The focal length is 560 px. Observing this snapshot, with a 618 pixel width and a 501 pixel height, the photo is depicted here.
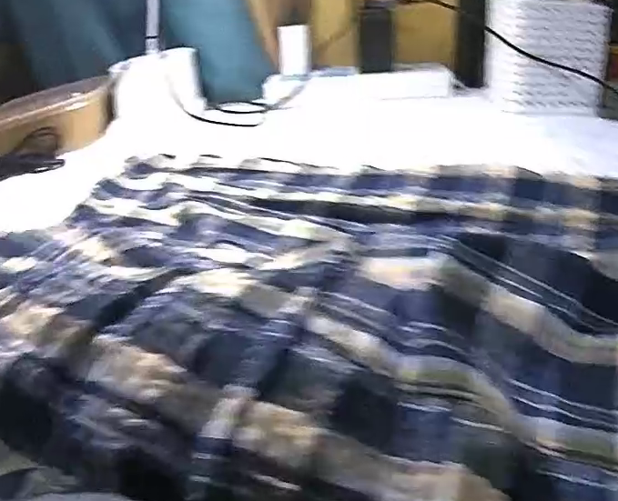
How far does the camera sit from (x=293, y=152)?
17.85 inches

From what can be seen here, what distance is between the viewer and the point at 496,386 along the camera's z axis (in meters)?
0.149

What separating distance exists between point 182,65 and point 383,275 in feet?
1.582

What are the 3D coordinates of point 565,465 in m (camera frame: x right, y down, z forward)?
(0.066, 0.055, 0.126)

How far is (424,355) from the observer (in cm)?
15.4

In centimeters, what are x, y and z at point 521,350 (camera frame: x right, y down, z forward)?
(6.5, 3.0, 16.1)

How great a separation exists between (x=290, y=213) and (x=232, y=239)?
0.156 feet

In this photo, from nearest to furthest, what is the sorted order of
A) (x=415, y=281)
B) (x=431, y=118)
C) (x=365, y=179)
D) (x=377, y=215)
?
1. (x=415, y=281)
2. (x=377, y=215)
3. (x=365, y=179)
4. (x=431, y=118)

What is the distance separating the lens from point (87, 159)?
1.746ft

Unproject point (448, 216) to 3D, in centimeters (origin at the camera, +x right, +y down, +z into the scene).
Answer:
(7.5, -1.9, 30.1)

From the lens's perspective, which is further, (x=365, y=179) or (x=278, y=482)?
(x=365, y=179)

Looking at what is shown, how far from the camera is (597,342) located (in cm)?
16.5

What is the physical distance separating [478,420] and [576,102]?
0.448m

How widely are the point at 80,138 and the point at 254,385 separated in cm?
50.9

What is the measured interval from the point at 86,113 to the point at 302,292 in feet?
1.561

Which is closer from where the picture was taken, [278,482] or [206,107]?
[278,482]

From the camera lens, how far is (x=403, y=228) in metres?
0.302

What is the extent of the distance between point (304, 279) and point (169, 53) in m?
0.489

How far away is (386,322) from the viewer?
0.167m

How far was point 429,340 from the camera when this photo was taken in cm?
15.8

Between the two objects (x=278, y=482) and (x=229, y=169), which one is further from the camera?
(x=229, y=169)

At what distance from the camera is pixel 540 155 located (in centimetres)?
40.3

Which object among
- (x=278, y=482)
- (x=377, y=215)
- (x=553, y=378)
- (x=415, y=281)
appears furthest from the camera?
(x=377, y=215)
